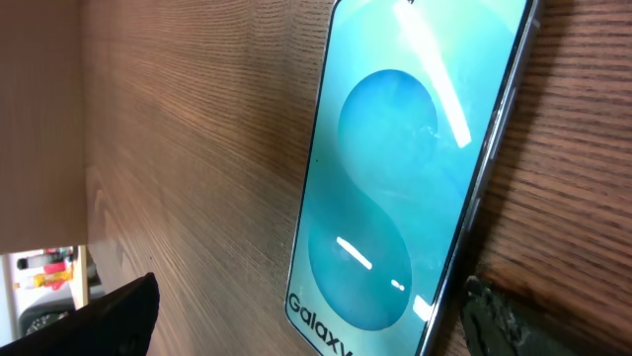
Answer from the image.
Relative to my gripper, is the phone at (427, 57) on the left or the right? right
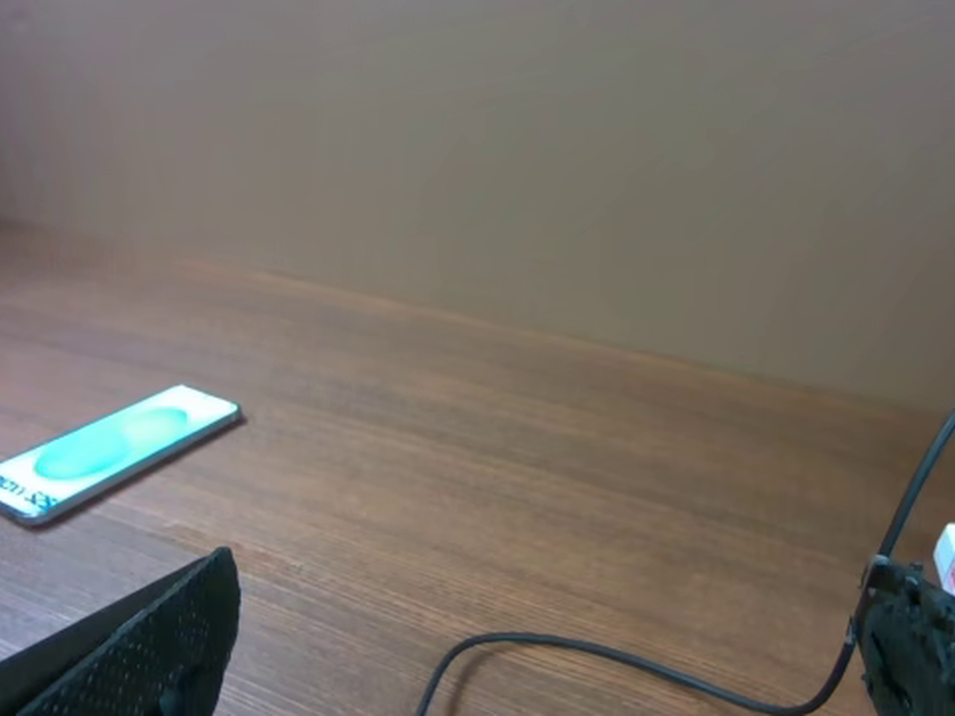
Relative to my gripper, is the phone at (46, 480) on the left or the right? left
